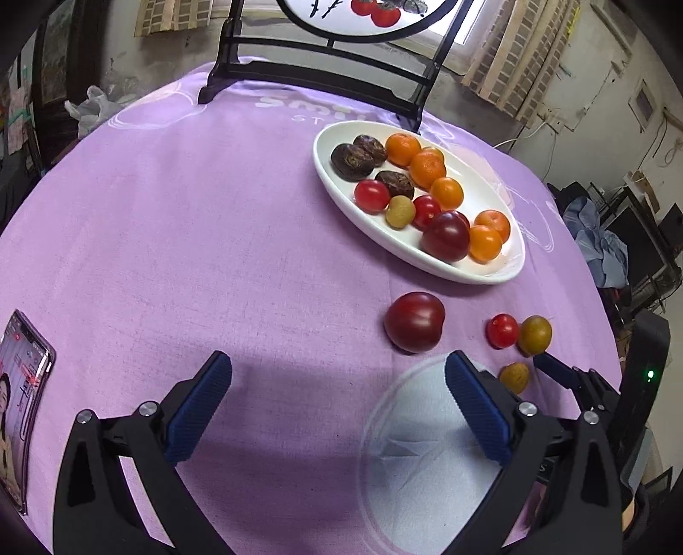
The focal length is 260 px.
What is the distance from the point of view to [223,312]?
151mm

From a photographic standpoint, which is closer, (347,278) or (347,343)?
(347,343)

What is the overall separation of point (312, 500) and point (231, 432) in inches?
2.30

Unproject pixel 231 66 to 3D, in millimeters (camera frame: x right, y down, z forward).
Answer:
(-184, -370, 312)

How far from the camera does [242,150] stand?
0.24 meters

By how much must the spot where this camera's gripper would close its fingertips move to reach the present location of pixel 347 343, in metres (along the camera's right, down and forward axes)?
(0.007, 0.005, 0.033)

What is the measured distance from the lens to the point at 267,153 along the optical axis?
0.812 feet

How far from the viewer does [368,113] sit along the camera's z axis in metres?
0.38

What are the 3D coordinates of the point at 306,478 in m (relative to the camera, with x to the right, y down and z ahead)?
(-0.017, 0.107, 0.112)

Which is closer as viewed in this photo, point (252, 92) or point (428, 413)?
point (428, 413)

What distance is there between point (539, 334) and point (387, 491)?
182 millimetres

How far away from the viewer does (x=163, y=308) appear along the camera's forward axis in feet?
0.45

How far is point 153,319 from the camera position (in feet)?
0.43

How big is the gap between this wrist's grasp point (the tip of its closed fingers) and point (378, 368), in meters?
0.04

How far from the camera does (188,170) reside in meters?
0.20

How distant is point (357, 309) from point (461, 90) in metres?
1.09

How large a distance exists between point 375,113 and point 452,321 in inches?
14.87

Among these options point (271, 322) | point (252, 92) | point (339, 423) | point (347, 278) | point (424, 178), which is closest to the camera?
point (339, 423)

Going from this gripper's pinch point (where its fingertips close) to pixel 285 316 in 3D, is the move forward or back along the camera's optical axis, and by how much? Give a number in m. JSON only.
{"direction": "forward", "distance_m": 0.031}

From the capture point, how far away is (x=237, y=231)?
0.19 meters

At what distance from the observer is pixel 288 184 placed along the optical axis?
22.9 cm

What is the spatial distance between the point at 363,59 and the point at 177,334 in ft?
1.45

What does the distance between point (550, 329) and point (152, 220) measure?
1.184 ft

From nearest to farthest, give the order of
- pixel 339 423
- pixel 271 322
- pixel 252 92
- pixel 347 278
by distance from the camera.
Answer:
1. pixel 339 423
2. pixel 271 322
3. pixel 347 278
4. pixel 252 92

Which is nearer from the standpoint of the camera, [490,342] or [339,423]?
[339,423]

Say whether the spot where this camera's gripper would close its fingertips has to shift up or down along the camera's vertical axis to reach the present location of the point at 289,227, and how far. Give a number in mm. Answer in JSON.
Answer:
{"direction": "up", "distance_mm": 77}

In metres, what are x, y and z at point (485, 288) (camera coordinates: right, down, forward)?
(0.147, 0.008, 0.232)
